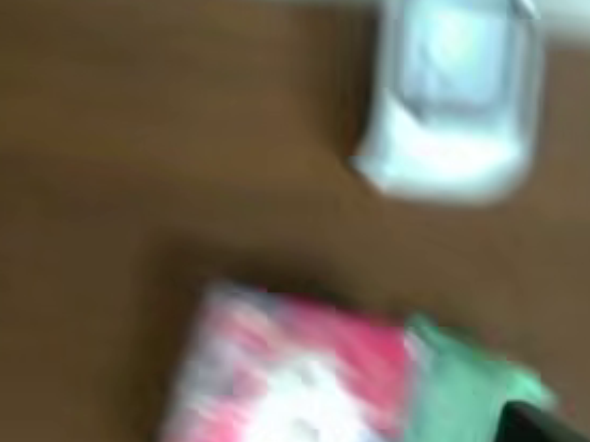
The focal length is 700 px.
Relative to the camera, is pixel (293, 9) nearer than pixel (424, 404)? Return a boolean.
False
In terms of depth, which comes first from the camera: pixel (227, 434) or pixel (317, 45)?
pixel (227, 434)
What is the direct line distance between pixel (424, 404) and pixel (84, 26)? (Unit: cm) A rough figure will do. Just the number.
33
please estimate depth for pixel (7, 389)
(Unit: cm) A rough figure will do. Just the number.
41
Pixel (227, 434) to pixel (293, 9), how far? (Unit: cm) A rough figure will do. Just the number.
30
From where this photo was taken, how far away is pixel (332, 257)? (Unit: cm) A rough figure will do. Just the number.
47
